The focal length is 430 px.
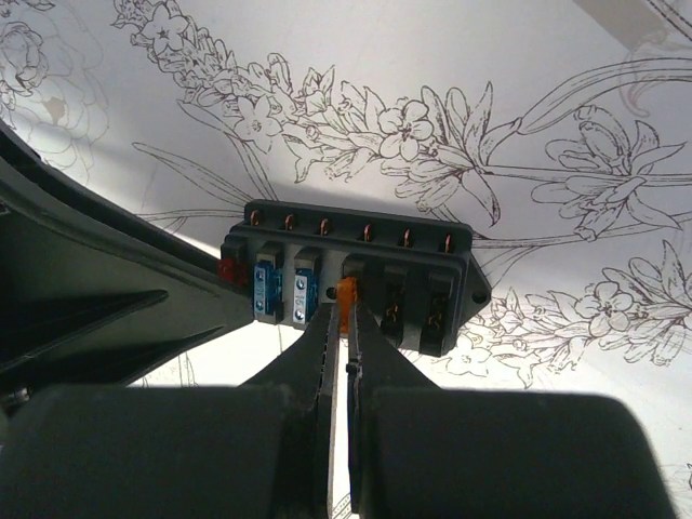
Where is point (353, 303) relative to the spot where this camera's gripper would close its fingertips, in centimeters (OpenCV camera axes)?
(0.7, -0.4, -0.8)

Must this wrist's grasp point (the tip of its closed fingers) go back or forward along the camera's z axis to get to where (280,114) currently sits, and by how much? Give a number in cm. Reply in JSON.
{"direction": "forward", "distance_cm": 2.2}

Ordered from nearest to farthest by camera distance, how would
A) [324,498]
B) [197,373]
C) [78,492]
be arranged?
[78,492]
[324,498]
[197,373]

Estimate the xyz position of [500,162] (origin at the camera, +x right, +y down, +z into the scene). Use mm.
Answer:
(55, -36, 154)

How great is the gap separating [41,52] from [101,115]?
3.9cm

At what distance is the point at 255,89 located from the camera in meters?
0.171

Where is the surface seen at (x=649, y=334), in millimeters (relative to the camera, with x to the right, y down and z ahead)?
(112, 27, 157)

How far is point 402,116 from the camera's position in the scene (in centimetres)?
15.8

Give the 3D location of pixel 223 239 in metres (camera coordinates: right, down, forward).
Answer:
(-0.058, -0.010, 0.197)

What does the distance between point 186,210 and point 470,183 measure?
0.418ft

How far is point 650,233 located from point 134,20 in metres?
0.218

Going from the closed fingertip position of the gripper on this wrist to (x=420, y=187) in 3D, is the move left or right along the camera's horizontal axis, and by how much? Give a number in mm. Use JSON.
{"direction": "right", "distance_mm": 33}

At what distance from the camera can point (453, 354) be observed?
18.2 centimetres

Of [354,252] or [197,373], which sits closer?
[354,252]

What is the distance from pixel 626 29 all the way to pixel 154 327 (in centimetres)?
18.0

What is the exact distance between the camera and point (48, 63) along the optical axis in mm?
194

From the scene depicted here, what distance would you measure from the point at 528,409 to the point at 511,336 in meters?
0.150

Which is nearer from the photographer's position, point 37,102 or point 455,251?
point 455,251

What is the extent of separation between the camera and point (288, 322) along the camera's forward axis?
164mm

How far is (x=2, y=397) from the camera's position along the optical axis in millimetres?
113

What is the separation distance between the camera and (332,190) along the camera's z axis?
0.175m

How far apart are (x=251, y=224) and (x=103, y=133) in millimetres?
94

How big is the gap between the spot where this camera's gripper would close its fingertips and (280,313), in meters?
0.024

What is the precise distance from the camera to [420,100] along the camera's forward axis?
15.5cm

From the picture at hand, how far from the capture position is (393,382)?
0.080 meters

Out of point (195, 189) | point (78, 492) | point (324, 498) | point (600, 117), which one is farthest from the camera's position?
point (195, 189)

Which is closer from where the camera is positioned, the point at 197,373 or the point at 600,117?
the point at 600,117
